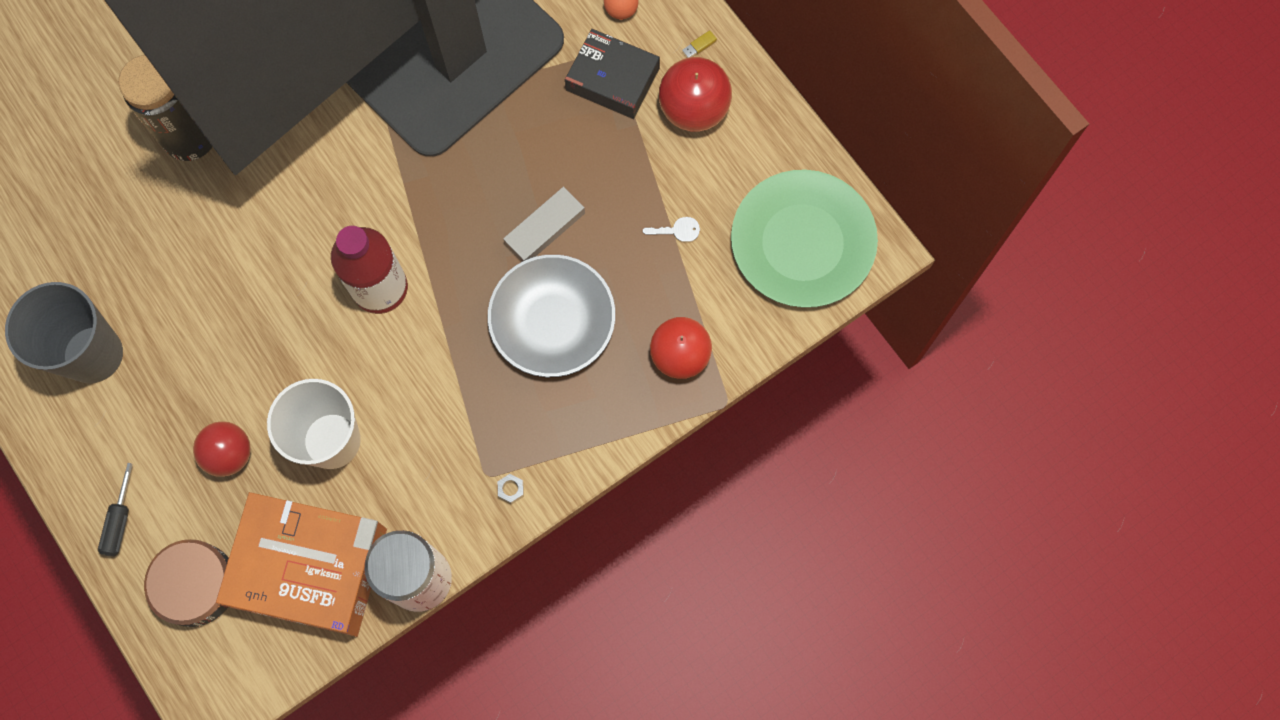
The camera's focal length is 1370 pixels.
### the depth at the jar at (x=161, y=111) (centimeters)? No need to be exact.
140 centimetres.

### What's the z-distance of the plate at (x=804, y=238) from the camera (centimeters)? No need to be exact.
Somewhere near 149 centimetres.

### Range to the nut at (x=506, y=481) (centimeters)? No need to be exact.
About 141 centimetres from the camera.

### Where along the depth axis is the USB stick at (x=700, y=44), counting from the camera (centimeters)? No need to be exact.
I'd say 155 centimetres.

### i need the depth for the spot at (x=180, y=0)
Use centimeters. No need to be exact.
Its depth is about 113 centimetres.

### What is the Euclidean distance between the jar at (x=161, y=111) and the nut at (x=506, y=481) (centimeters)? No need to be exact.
Around 52 centimetres.

